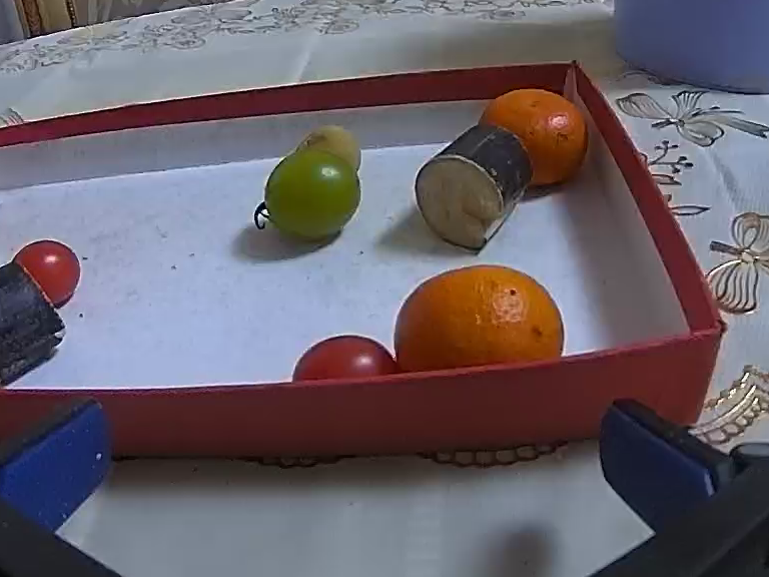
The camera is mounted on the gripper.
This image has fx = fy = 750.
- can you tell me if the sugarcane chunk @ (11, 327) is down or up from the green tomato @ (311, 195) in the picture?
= down
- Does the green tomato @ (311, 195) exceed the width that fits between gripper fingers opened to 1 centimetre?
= Yes
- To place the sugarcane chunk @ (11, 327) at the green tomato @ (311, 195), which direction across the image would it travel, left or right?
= right
